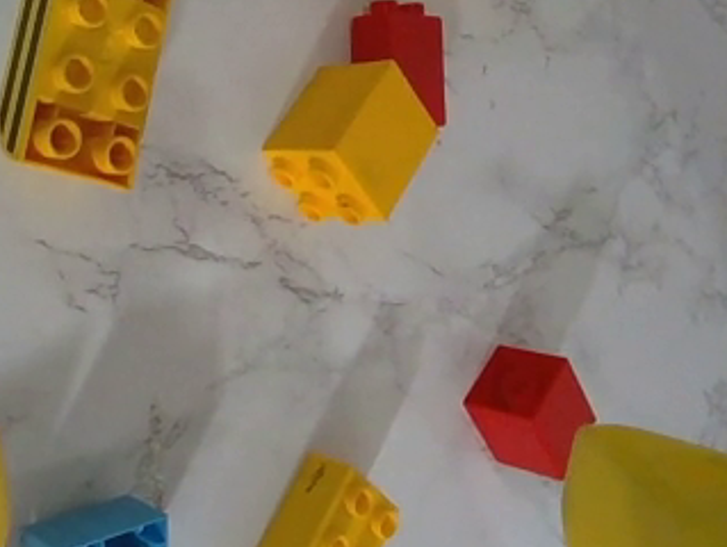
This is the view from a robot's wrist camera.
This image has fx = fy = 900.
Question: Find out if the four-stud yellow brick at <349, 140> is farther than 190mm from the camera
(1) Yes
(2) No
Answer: (1)

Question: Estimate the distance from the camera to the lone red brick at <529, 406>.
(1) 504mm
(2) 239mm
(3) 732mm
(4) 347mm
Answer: (4)

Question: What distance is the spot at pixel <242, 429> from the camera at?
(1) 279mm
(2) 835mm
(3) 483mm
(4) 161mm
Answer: (1)

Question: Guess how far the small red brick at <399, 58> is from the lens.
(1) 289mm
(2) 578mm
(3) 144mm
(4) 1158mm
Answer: (1)

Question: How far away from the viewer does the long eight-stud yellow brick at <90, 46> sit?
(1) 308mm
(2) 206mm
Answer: (2)

